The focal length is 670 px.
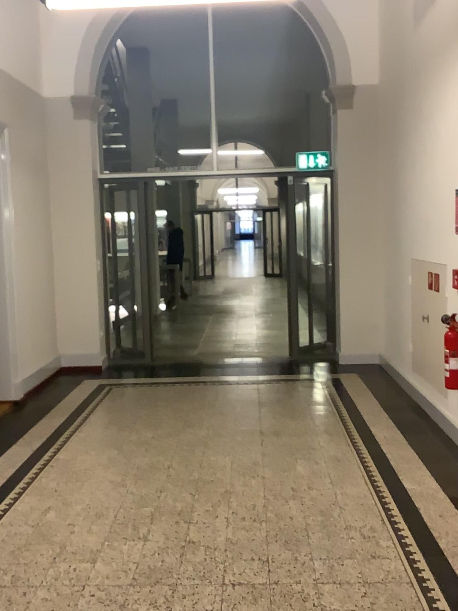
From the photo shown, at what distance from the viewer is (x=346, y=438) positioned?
187 inches

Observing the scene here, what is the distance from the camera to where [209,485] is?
3969 mm

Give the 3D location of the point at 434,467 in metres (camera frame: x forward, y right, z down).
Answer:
(4.17, 1.26, 0.99)

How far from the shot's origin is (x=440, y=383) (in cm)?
483

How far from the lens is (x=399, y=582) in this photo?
2.87 meters

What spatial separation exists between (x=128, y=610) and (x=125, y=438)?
2159mm

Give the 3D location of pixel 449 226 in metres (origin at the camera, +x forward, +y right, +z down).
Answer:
(4.55, 1.51, -0.54)

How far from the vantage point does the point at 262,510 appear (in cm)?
361

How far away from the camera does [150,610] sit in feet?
8.97

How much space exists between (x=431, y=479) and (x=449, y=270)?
4.71 ft

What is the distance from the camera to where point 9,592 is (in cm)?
288

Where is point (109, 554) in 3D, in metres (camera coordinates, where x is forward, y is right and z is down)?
(3.18, -0.56, 1.16)

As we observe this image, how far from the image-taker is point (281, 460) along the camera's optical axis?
436 centimetres

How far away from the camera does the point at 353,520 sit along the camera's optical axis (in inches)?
137
